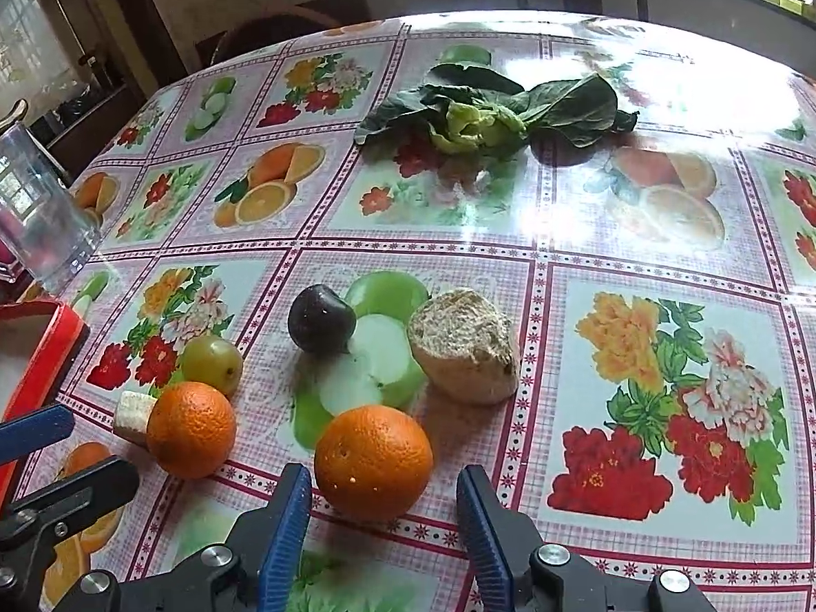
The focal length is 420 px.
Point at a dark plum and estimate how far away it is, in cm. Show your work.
Position in the image: (321, 319)
Edge pixels: (294, 299), (348, 348)
Size in pixels = sqrt((348 - 294)^2 + (348 - 299)^2) = 73 px
Physical size: about 2.9 cm
Distance from the camera = focal length * physical size / size in pixels = 420 * 2.9 / 73 = 16.7 cm
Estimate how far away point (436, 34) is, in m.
0.283
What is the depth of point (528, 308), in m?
0.160
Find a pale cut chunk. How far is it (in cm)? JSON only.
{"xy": [133, 419], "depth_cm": 15.3}
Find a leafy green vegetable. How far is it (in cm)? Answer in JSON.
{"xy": [481, 116], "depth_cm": 19.5}
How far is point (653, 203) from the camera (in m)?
0.170
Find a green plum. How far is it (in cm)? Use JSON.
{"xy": [213, 362], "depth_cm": 16.0}
